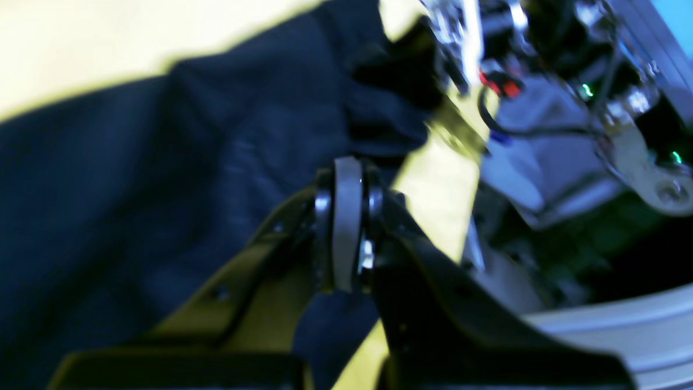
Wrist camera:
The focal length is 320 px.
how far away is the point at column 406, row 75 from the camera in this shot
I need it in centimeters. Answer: 32
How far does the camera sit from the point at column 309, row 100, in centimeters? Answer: 26
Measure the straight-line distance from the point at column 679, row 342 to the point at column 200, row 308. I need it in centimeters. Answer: 25
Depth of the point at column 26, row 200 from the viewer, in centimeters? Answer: 14
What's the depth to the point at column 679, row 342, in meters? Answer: 0.17
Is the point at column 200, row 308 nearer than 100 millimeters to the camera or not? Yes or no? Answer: yes
